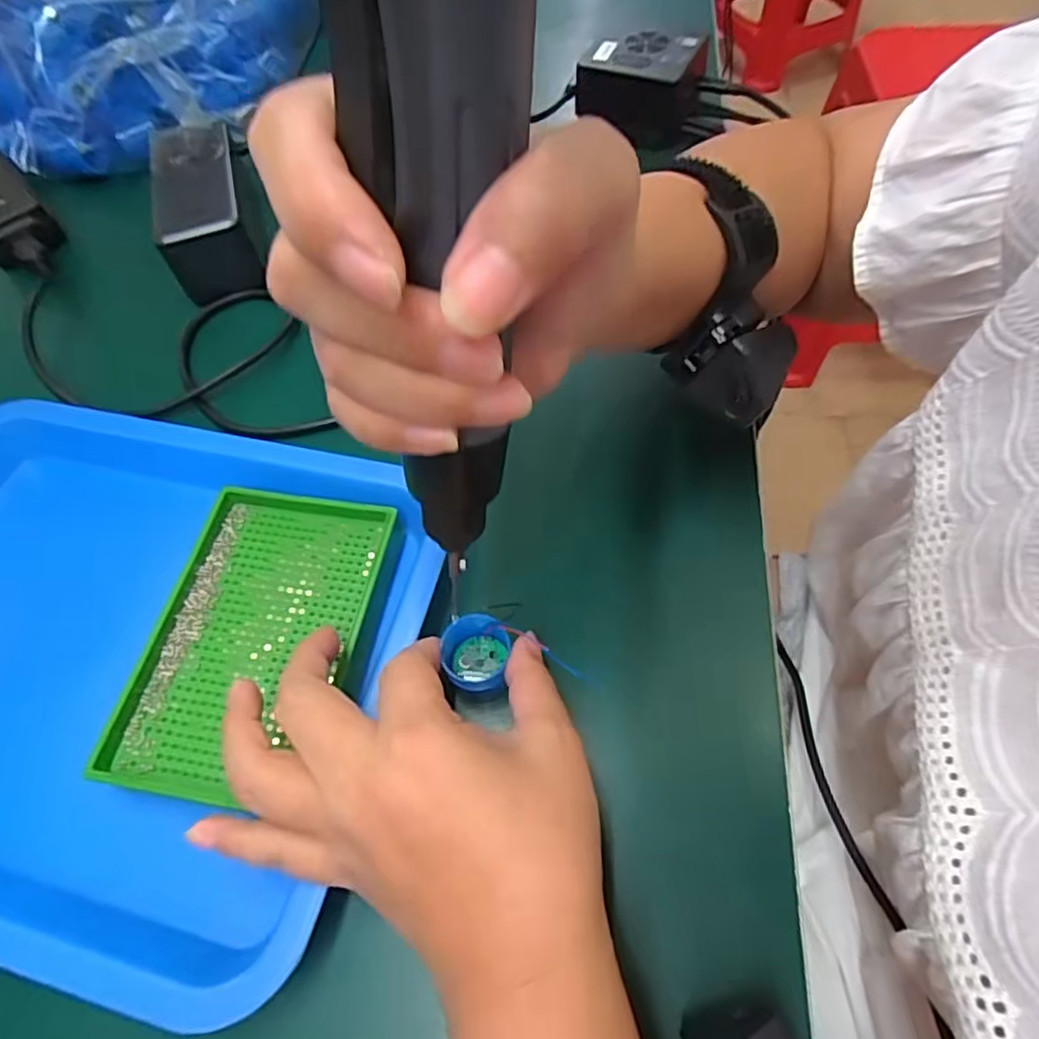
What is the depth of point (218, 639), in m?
0.277
